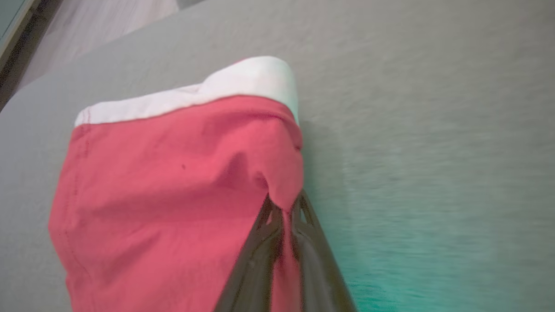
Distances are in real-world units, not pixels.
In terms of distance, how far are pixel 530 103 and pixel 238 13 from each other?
0.754ft

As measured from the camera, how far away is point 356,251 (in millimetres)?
108

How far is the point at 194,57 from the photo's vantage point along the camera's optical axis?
0.220 meters

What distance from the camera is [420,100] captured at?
125 millimetres

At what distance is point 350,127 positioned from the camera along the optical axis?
0.133 m

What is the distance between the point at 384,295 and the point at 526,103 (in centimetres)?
11.8

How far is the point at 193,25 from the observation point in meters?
0.250

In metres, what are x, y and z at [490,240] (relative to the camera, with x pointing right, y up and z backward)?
(0.094, -0.037, -0.091)

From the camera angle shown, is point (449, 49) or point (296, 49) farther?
point (296, 49)

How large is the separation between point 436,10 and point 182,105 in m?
0.170

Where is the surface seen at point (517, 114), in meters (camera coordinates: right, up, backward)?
(0.118, 0.021, -0.105)

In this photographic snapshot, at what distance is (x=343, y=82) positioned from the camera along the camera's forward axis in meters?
0.147

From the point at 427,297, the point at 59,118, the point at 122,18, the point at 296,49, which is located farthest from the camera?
the point at 122,18

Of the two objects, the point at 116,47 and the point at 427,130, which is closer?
the point at 427,130

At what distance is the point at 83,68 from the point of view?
1.075 ft

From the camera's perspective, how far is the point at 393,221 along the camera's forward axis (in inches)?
4.21

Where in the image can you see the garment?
(172, 190)

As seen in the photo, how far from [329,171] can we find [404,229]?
1.87 inches
